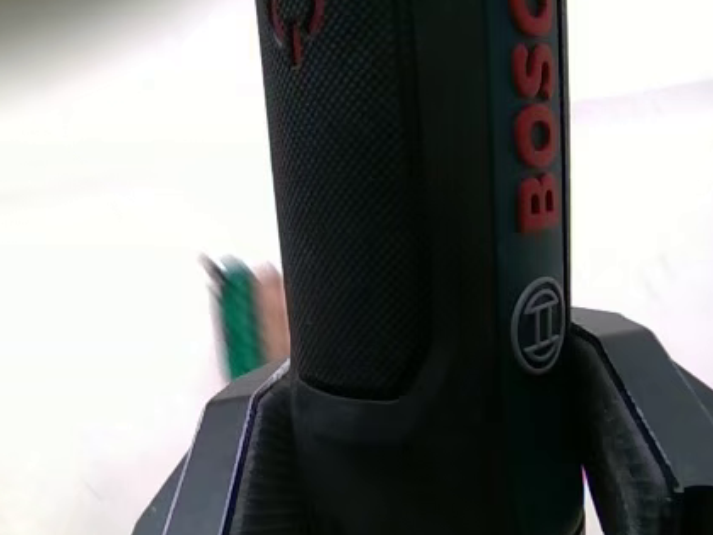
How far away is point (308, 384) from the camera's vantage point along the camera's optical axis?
75mm

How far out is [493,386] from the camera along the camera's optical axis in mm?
69

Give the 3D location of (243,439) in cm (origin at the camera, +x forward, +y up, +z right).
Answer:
(7.4, -1.9, -1.3)

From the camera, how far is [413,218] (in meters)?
0.07

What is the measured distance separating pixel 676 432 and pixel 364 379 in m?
0.03

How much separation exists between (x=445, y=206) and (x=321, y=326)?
0.062 ft

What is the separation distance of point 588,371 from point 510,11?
3.9cm

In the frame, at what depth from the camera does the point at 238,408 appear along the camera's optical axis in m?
0.08

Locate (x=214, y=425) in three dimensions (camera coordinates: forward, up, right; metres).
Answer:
(0.077, -0.019, -0.017)

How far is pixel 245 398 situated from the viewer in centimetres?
8.1

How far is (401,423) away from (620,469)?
0.075 ft

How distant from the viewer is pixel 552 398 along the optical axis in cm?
7.4

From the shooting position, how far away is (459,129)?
0.209 feet

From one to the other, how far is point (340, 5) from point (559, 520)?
61mm

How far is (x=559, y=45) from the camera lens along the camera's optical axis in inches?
2.75

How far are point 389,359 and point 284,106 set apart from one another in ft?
0.09

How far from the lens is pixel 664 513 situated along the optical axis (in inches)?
2.30

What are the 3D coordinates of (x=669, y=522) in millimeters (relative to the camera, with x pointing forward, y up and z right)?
(59, -23, 29)
